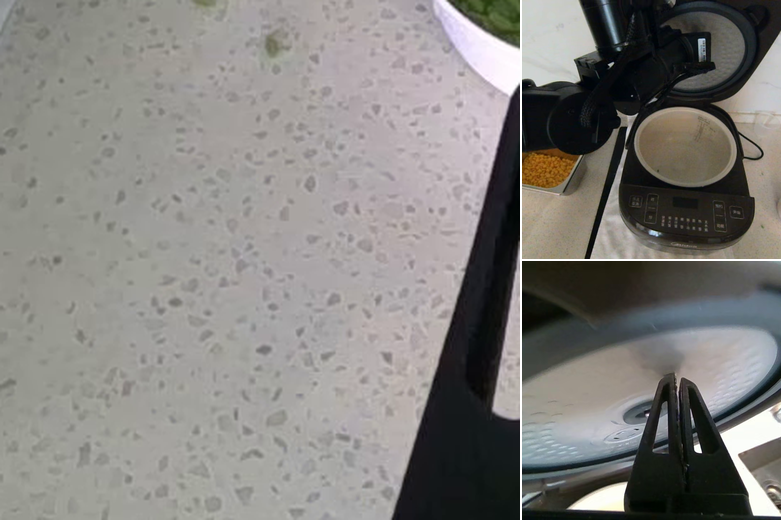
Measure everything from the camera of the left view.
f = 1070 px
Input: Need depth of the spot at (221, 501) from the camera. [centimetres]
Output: 31.8 centimetres
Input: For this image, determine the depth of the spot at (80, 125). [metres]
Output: 0.378 metres
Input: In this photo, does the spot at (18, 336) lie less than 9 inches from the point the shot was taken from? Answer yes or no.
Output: No
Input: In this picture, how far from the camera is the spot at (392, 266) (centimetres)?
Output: 33.5 centimetres
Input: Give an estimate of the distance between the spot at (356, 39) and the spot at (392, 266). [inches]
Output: 3.4 inches
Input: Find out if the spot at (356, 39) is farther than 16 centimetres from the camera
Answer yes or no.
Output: Yes
